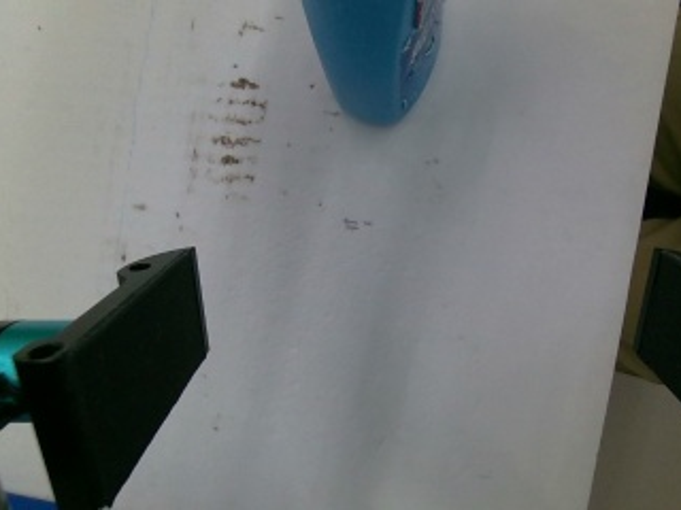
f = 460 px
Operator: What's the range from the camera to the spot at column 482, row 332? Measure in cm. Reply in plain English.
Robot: Looking through the camera, the spot at column 482, row 332 is about 25.9cm away.
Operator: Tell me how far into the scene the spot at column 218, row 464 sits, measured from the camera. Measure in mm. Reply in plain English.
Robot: In this image, the depth of the spot at column 218, row 464 is roughly 278mm.
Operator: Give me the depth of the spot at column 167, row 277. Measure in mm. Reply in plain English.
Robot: Measured from the camera, the spot at column 167, row 277 is 87mm away.
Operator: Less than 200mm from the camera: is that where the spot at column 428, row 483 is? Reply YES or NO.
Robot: NO
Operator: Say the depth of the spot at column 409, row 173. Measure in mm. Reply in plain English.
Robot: Looking through the camera, the spot at column 409, row 173 is about 263mm away.
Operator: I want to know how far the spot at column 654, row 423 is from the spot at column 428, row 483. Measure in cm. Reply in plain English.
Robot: The 3D distance between the spot at column 654, row 423 and the spot at column 428, row 483 comes to 68.4cm.
